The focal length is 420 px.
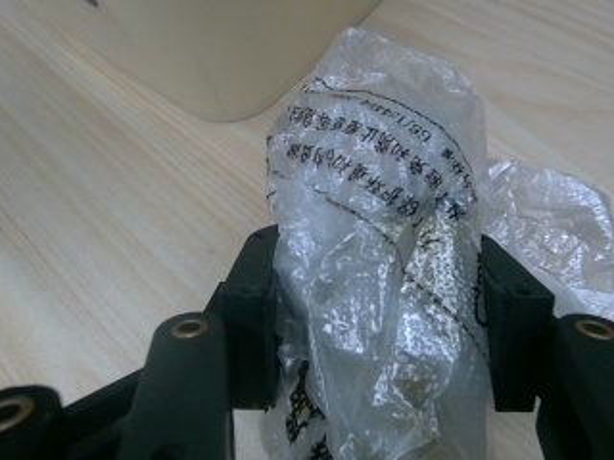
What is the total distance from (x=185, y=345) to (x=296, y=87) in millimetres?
138

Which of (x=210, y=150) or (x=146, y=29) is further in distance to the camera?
(x=210, y=150)

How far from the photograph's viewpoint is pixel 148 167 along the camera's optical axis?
17.0cm

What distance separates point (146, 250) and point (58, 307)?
0.035 metres

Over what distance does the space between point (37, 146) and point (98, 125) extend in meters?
0.027

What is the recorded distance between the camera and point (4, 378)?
141mm

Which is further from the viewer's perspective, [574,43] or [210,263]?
[574,43]

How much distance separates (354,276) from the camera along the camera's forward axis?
7.5 centimetres

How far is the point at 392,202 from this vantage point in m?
0.079

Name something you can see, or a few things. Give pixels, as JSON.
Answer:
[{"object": "crumpled clear plastic bag", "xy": [384, 230]}]

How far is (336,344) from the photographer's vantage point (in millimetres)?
71

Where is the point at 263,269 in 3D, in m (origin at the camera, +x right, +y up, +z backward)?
(-0.008, -0.008, -0.081)

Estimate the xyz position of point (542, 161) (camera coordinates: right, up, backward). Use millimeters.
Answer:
(87, 25, -150)

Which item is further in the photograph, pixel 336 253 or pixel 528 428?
pixel 528 428

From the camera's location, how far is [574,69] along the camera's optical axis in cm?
16.6

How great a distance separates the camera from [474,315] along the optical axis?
0.247 ft

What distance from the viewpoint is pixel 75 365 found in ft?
0.459

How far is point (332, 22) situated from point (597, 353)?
0.518 ft
